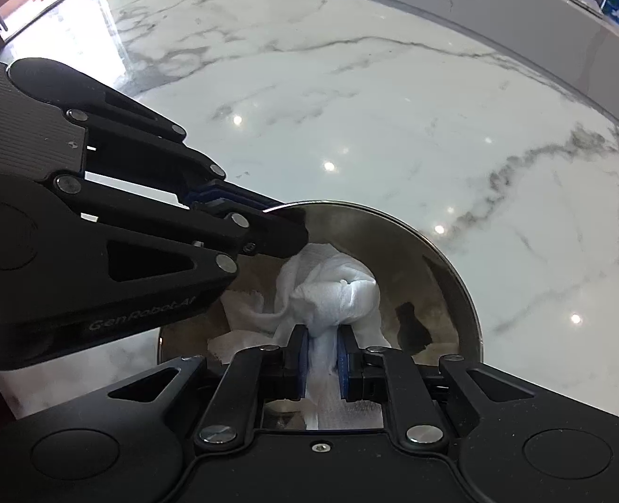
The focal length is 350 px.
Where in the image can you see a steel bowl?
[438,290]

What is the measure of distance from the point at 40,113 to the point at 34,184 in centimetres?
3.8

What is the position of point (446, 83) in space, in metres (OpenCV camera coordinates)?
(0.132, -0.164, 0.296)

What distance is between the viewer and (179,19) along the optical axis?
37.0cm

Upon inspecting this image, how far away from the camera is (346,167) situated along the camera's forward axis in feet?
0.820

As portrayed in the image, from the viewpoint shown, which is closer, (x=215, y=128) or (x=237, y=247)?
(x=237, y=247)

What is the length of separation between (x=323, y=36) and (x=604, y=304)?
0.370 meters

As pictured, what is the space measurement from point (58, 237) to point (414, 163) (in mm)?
240

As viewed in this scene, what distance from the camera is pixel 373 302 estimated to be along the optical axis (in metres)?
0.133

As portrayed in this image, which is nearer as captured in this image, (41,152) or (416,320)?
(41,152)

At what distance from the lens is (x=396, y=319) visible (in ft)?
0.440

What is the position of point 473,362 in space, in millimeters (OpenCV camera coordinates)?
(45, 31, 87)

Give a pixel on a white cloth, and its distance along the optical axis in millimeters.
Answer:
[329,295], 131 millimeters

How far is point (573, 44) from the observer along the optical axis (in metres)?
0.791

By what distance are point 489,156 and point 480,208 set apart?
5.7 centimetres

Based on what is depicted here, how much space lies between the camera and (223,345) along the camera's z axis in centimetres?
14.5

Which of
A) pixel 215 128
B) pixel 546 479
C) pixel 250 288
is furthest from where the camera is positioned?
pixel 215 128

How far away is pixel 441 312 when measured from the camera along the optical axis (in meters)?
0.133

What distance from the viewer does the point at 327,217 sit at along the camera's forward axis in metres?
0.145
